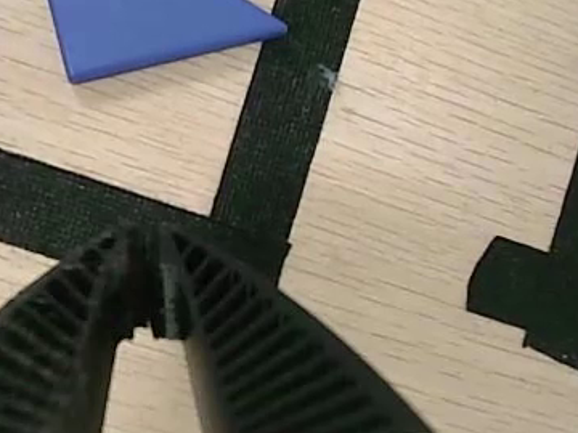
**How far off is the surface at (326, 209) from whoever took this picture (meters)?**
Approx. 0.166 meters

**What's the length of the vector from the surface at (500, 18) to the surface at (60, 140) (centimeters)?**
Approx. 10.4 centimeters

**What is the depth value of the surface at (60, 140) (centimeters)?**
Approx. 15.1 centimeters

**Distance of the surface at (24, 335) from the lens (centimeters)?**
Approx. 9.9 centimeters

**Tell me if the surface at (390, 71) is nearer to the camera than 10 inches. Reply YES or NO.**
YES

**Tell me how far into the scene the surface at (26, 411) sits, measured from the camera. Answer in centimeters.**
Approx. 8.9 centimeters

